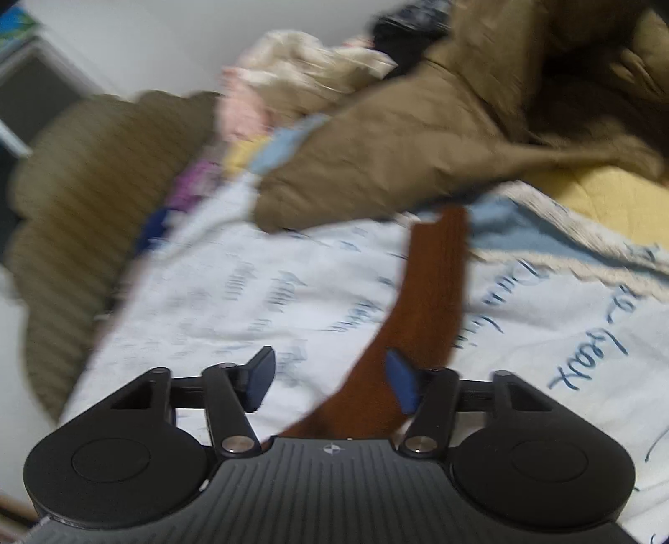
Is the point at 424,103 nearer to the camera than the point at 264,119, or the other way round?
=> point at 424,103
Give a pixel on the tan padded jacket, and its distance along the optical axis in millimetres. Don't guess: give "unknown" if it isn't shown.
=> 397,142, 208 millimetres
